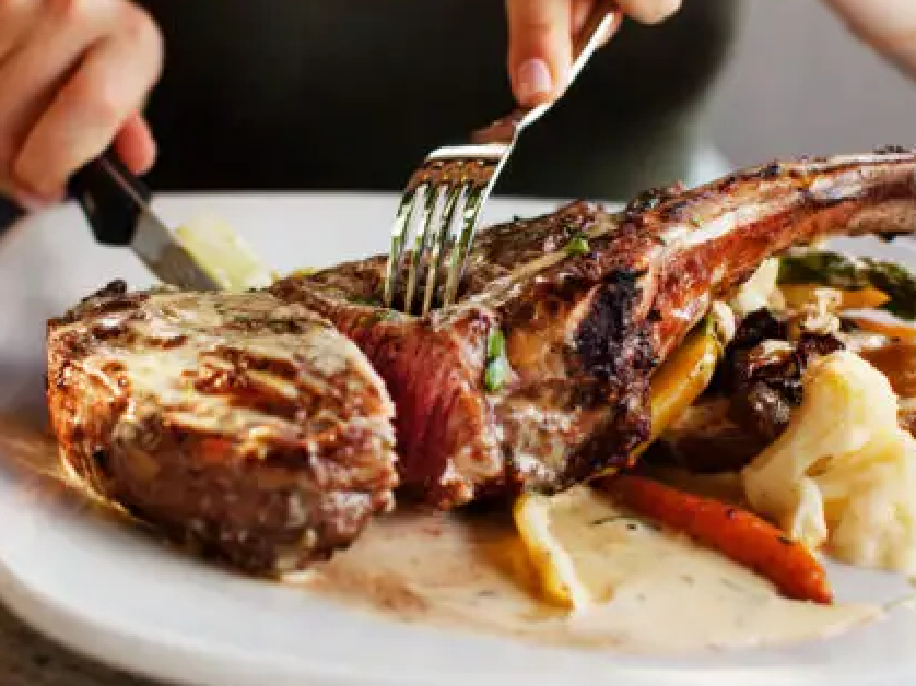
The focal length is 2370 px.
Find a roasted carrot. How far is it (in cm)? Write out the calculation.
Pixel: (726, 534)
Edge pixels: (600, 479), (831, 590)
Size in pixels = √((831 − 600)² + (590 − 479)²) = 256 px
True size ≈ 6.5 cm
Depth = focal length × true size ÷ size in pixels = 2370 × 6.5 ÷ 256 = 60.2 cm
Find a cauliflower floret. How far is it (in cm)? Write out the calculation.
Pixel: (847, 470)
Edge pixels: (807, 368), (886, 569)
Size in pixels = √((886 − 807)² + (569 − 368)²) = 216 px
True size ≈ 5.6 cm
Depth = focal length × true size ÷ size in pixels = 2370 × 5.6 ÷ 216 = 61.4 cm
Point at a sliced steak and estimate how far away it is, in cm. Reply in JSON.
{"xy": [591, 313], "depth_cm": 62.5}
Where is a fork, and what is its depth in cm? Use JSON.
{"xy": [464, 191], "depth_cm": 65.4}
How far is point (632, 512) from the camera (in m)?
0.622
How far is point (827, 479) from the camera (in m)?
0.620
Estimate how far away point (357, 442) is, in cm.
56.5
